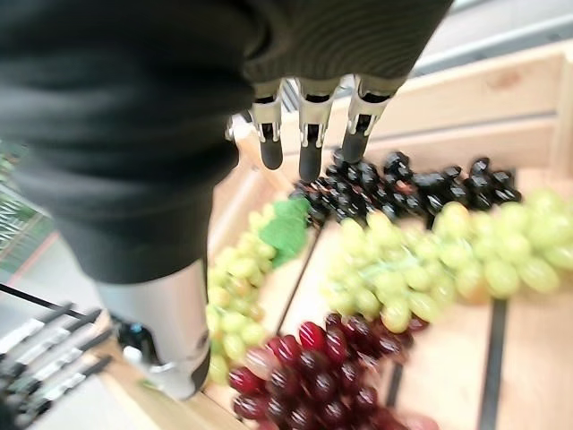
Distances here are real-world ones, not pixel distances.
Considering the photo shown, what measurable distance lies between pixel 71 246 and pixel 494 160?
37.9 centimetres

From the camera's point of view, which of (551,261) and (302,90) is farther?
(551,261)

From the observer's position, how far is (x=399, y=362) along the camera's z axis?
9.95 inches

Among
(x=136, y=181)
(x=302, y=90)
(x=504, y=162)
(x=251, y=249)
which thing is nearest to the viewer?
(x=136, y=181)

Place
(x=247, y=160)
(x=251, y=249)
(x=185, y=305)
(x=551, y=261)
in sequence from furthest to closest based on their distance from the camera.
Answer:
(x=247, y=160) → (x=251, y=249) → (x=551, y=261) → (x=185, y=305)

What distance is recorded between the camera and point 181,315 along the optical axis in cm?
8.0

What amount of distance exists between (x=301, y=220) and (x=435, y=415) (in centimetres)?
27.2

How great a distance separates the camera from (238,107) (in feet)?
0.19

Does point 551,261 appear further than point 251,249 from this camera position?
No

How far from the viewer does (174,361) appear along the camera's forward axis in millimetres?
87

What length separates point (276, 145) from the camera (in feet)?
0.55

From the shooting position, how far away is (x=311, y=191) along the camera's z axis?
1.411 ft

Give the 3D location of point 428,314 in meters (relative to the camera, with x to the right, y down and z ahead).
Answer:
(0.139, 0.077, 0.254)

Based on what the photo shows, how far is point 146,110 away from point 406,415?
27.5cm

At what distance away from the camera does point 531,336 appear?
0.698 feet

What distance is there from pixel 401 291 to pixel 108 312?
25.2cm

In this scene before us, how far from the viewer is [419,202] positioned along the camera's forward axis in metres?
0.33

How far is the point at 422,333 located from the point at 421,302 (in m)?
0.03

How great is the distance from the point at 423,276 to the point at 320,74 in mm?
234

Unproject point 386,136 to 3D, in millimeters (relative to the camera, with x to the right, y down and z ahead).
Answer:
(147, -120, 369)

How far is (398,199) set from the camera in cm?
34.5

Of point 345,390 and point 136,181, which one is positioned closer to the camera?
point 136,181

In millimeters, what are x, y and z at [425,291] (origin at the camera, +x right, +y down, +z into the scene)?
(139, 57, 259)
